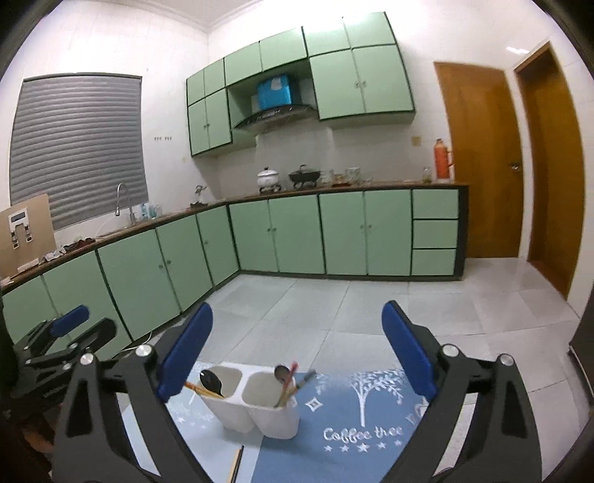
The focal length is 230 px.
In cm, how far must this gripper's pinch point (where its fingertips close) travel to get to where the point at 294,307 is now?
156.1

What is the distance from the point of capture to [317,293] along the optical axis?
177.5 cm

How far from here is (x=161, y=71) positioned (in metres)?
1.68

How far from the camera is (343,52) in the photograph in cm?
137.0

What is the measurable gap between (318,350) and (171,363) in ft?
4.03

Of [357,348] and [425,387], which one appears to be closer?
[425,387]

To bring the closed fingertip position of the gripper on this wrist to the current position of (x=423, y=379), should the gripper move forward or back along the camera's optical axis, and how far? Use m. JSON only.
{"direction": "back", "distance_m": 0.055}

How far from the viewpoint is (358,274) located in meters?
1.87

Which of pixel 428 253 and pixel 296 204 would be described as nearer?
pixel 428 253

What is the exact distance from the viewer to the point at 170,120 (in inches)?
77.34

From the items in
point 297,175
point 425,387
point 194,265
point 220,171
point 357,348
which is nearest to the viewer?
point 425,387

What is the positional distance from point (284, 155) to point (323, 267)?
49.92 inches

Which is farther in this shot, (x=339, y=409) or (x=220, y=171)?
(x=220, y=171)

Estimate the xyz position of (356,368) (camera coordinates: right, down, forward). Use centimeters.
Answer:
(28.8, 62.4, 98.2)

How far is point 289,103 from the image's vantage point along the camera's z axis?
6.098 ft

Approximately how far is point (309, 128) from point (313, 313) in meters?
1.78

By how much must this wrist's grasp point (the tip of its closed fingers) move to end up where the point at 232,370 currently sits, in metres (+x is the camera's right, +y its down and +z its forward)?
(-0.109, 0.173, 0.191)

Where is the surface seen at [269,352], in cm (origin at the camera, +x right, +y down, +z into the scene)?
(-16.3, 62.3, 118.7)

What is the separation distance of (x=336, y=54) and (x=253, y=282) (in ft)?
7.27

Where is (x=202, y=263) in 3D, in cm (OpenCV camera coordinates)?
(-82.9, 18.1, 185.4)

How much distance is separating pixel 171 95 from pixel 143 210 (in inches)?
54.56

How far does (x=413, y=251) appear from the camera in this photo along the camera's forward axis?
1616 mm

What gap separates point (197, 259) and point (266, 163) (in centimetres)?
132.9

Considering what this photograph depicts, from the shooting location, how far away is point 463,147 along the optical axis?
160.6 centimetres

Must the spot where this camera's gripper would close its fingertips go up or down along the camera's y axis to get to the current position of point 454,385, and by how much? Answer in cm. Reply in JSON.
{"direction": "down", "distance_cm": 1.8}

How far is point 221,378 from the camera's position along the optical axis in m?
0.32

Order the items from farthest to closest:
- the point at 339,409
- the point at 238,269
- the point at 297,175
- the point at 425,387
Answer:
the point at 238,269, the point at 297,175, the point at 339,409, the point at 425,387
